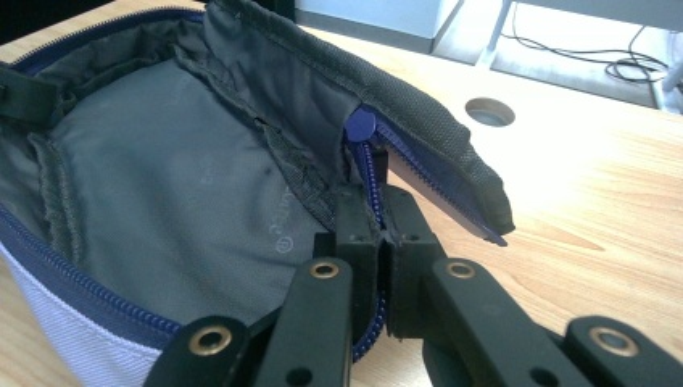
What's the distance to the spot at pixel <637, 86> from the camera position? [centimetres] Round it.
About 152 centimetres from the camera.
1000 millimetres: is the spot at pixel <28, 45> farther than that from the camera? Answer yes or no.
no
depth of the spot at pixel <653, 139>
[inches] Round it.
Roughly 13 inches.
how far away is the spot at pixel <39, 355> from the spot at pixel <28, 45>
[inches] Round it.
About 16 inches apart.
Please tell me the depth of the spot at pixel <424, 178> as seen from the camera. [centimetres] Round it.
Somewhere near 12 centimetres.
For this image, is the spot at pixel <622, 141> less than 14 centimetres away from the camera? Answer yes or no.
no
